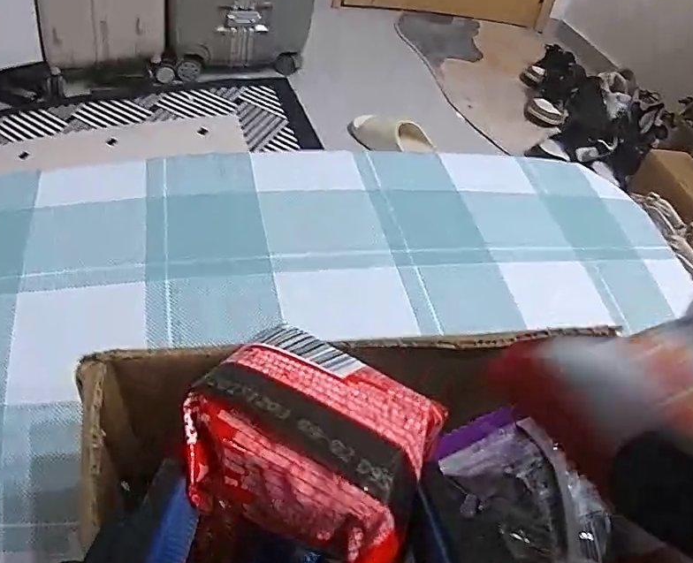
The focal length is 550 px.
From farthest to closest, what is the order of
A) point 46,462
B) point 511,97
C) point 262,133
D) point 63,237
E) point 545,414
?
point 511,97 → point 262,133 → point 63,237 → point 46,462 → point 545,414

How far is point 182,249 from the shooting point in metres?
0.359

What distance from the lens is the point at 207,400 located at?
0.107m

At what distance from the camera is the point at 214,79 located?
148.9 centimetres

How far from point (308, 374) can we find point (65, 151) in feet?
4.347

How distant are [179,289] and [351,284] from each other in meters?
0.114

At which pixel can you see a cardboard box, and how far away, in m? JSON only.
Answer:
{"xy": [107, 451], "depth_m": 0.161}

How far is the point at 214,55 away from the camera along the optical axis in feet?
4.656

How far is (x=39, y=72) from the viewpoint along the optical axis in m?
1.294

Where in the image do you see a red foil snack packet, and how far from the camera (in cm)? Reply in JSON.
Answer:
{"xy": [310, 451], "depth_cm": 10.1}

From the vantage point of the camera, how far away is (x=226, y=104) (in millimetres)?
1419

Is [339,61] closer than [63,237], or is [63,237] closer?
[63,237]

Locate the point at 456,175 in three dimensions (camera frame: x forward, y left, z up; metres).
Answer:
(0.480, -0.100, 0.097)

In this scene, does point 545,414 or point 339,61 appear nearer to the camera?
point 545,414

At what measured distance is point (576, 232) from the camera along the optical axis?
1.529ft

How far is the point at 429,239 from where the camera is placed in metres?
0.414

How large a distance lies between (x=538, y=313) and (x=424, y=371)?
0.219 m

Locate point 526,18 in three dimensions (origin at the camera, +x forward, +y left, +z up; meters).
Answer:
(2.260, -0.858, 1.251)

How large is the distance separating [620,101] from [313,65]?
107.1 centimetres
